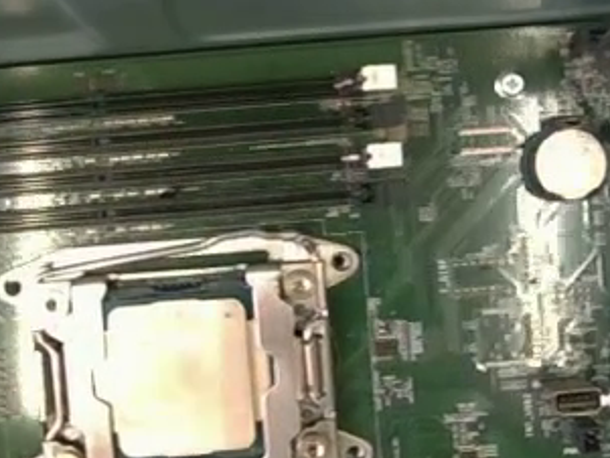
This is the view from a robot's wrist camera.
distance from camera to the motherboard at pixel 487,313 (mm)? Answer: Along the camera's viewing axis, the motherboard at pixel 487,313 is 237mm out.
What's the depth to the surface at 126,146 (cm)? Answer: The surface at 126,146 appears at a camera distance of 22.5cm.
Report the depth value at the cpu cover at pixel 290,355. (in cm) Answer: In camera coordinates, the cpu cover at pixel 290,355 has a depth of 22.7cm.
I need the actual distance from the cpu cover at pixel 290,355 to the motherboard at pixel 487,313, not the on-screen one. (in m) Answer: A straight line from the cpu cover at pixel 290,355 to the motherboard at pixel 487,313 would be 0.059m long.
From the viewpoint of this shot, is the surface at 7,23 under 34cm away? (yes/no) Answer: Yes.
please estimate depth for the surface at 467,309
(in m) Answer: The distance between the lens and the surface at 467,309 is 0.236m.
